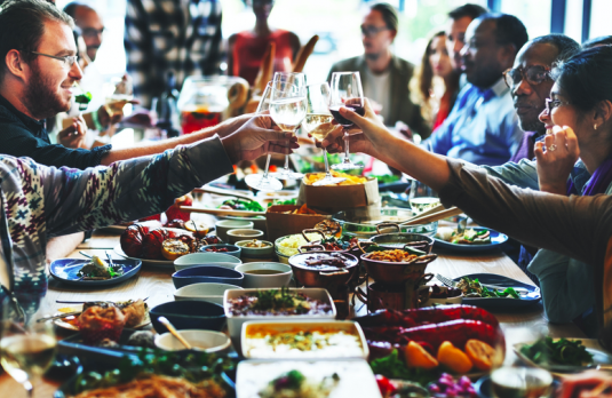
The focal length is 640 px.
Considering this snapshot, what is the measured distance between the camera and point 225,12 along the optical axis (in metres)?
6.77

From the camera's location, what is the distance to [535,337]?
1045 millimetres

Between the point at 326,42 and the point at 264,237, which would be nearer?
the point at 264,237

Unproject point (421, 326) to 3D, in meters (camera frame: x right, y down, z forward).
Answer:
(0.24, 0.27, 1.35)

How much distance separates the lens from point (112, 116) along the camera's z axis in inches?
136

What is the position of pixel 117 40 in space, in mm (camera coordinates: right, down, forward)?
(-1911, -1604, 6483)

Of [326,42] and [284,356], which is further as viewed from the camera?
[326,42]

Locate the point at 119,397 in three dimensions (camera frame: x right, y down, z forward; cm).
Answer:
(-30, 32, 103)

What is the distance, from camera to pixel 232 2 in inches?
263

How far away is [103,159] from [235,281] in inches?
41.1

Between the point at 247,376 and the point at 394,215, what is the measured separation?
1.52 metres

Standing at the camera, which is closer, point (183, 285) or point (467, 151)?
point (183, 285)

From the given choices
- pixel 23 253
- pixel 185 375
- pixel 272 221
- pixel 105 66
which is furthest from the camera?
pixel 105 66

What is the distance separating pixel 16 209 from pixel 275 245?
0.78 meters

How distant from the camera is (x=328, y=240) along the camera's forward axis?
1.95m

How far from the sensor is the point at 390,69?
5.38 metres

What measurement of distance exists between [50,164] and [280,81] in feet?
3.23

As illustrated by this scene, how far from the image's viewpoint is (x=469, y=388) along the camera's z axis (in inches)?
46.1

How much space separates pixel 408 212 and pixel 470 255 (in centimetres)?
33

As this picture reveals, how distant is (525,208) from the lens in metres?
1.56

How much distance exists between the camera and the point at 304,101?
1925mm

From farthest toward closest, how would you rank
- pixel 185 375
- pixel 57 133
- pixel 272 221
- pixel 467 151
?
pixel 467 151 → pixel 57 133 → pixel 272 221 → pixel 185 375

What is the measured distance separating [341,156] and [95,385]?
8.56 feet
